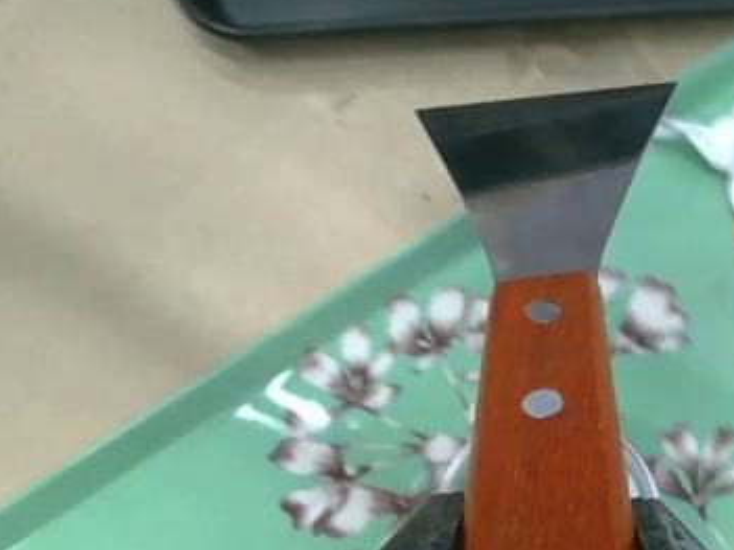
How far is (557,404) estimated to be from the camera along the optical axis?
0.14 meters

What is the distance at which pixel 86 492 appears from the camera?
0.39m

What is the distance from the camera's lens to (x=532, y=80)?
41.1 cm

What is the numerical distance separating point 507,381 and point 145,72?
33.7 cm

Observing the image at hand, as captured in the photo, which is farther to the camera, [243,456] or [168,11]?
[168,11]

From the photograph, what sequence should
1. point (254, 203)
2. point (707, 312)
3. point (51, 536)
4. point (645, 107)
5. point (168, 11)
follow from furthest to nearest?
point (168, 11) → point (254, 203) → point (51, 536) → point (707, 312) → point (645, 107)

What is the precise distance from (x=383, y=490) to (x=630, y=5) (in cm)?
23.2

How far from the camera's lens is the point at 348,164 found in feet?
1.36

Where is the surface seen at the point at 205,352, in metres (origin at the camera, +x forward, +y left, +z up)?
(0.398, 0.064, -0.033)

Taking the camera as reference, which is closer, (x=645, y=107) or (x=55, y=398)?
(x=645, y=107)

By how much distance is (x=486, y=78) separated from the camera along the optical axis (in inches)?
16.35

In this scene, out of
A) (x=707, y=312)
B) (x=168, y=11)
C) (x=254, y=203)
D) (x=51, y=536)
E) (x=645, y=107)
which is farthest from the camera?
(x=168, y=11)

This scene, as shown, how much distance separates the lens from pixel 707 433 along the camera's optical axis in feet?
1.12

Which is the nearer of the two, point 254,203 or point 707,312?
point 707,312

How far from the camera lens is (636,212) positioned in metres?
0.38

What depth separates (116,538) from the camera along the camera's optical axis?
378 millimetres

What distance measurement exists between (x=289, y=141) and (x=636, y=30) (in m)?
0.16

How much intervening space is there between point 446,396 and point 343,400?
1.64 inches

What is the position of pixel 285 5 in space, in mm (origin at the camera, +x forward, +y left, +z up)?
(445, 34, 122)

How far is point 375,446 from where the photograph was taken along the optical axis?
36.7cm

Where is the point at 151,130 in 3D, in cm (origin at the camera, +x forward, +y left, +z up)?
(43.8, 9.1, 6.2)

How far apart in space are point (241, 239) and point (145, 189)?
5.0 cm

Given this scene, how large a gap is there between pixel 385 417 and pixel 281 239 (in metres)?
0.09
